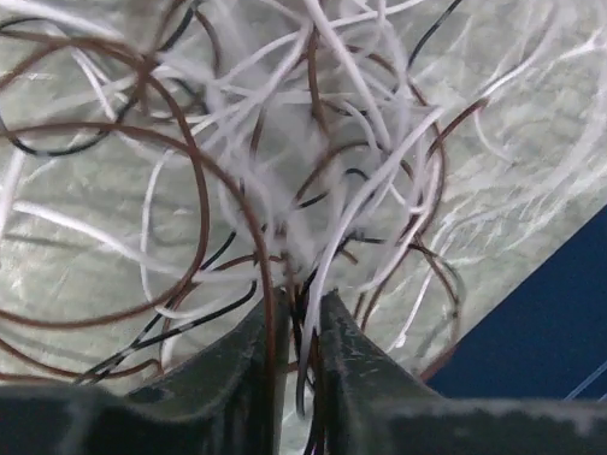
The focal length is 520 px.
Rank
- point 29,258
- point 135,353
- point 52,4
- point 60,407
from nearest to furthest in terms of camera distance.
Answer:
point 60,407
point 52,4
point 29,258
point 135,353

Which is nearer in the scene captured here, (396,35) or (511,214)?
(396,35)

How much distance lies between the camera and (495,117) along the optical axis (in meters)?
0.19

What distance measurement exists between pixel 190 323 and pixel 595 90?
175 mm

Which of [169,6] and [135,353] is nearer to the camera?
[169,6]

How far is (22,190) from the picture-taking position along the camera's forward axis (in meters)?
0.15

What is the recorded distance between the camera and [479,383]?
0.21 m

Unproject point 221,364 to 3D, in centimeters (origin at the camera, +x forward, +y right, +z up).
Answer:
(8.9, -1.4, -2.3)

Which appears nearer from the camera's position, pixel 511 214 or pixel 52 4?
pixel 52 4

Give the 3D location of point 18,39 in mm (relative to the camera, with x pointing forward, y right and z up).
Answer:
(136, -73, 48)

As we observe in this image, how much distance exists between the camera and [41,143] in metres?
0.15

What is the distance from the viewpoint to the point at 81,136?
149 millimetres

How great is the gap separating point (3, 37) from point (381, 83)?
10.7cm

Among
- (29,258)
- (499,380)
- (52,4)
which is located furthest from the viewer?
(499,380)

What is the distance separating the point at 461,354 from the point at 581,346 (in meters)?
0.05

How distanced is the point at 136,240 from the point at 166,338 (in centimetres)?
4.0

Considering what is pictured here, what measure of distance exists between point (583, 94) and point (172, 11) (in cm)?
15.2

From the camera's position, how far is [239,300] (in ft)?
0.61

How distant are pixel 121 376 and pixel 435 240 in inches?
4.97

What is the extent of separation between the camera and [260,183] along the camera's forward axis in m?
0.17

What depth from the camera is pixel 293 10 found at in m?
0.15

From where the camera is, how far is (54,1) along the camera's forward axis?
0.14m

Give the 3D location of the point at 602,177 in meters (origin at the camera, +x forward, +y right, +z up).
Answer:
(0.215, 0.127, 0.021)
